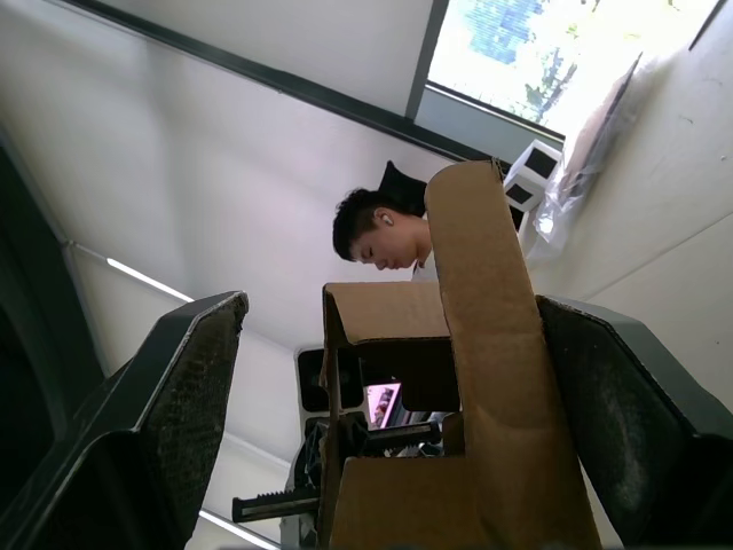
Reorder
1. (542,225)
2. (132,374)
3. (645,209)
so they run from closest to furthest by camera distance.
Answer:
(132,374) → (645,209) → (542,225)

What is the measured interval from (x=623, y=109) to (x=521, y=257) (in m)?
0.530

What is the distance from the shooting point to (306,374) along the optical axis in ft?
0.947

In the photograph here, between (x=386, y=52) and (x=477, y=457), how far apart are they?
1071 millimetres

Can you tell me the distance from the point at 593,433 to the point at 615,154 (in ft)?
1.760

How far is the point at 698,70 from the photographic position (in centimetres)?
41.3

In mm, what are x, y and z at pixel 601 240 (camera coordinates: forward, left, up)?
(464, -243, 35)

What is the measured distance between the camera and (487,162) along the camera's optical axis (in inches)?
4.78

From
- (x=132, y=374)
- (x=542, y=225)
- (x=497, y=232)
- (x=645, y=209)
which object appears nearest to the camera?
(x=132, y=374)

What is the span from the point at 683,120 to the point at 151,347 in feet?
1.577

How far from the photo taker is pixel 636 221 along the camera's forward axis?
1.329ft

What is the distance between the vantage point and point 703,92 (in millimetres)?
386

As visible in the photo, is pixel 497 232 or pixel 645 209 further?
pixel 645 209

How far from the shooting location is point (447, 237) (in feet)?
0.358

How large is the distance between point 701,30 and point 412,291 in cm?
50.2

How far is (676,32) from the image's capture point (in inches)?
19.31

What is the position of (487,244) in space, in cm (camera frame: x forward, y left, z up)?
(10.7, -2.8, 0.7)

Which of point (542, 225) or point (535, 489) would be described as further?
point (542, 225)

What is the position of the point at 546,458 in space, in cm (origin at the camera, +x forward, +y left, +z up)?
(7.9, -3.2, -3.3)

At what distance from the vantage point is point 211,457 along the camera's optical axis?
80mm

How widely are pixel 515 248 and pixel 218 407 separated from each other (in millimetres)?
74

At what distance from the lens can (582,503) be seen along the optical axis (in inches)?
2.96

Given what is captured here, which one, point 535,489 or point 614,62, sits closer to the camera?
point 535,489
